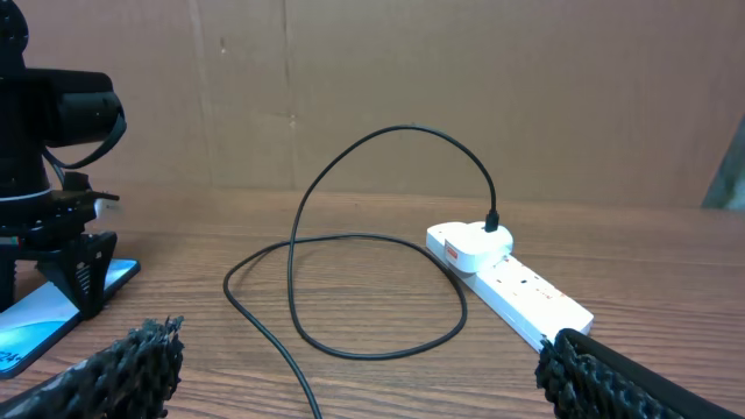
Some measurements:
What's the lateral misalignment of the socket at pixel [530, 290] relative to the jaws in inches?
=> Looks like 6.1 inches to the right.
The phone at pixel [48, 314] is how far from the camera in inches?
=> Roughly 13.8 inches.
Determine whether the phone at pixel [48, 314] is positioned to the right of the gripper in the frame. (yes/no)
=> No.
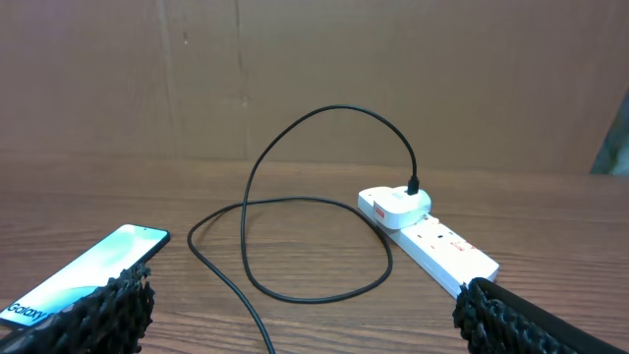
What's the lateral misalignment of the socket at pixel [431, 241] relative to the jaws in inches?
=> Looks like 5.4 inches to the right.
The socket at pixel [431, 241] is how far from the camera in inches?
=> Roughly 14.6 inches.
